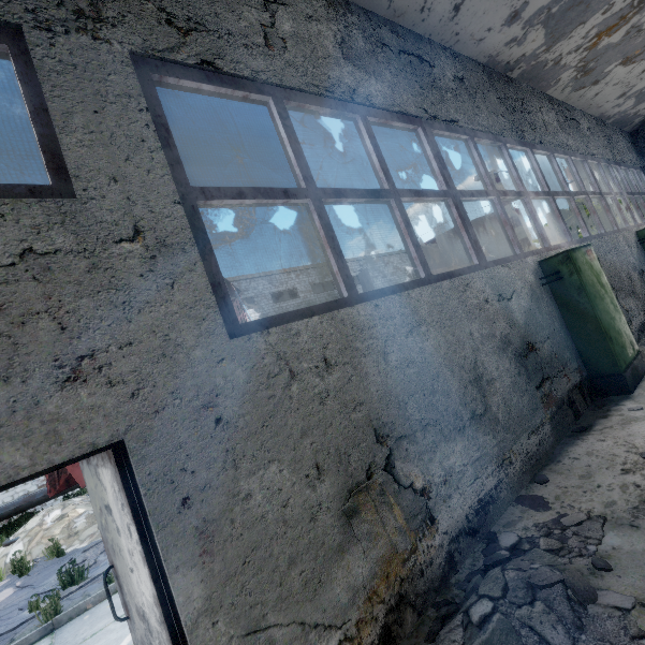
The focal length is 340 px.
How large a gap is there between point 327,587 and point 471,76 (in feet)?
27.9

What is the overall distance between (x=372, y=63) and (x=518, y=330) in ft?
14.1

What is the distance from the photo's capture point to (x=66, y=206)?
2.25 metres

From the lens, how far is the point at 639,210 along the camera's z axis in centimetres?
1210

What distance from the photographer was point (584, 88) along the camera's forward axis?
996 centimetres

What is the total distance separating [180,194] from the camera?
274 cm

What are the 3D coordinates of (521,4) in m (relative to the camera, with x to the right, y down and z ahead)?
(3.58, -5.71, 6.15)

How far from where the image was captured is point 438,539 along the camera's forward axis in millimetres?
3053

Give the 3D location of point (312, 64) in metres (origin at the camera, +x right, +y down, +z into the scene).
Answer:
(-0.11, -3.03, 4.08)

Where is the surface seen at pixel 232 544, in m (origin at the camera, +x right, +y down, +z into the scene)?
(-0.57, 1.41, 2.18)

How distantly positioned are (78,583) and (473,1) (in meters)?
12.4

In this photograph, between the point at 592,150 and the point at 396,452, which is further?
the point at 592,150

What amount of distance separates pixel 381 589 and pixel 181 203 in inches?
133

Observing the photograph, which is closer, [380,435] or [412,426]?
[380,435]

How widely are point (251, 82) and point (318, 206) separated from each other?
1.42 m

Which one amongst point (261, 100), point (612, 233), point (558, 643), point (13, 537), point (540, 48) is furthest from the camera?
point (13, 537)

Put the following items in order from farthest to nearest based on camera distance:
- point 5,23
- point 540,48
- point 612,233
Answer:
point 612,233
point 540,48
point 5,23

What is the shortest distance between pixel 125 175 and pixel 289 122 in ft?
6.14

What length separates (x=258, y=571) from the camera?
2.21 meters

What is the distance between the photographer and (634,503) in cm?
303

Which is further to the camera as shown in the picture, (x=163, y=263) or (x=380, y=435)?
(x=380, y=435)

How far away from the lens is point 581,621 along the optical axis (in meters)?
2.18

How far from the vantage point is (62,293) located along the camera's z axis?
6.89 ft
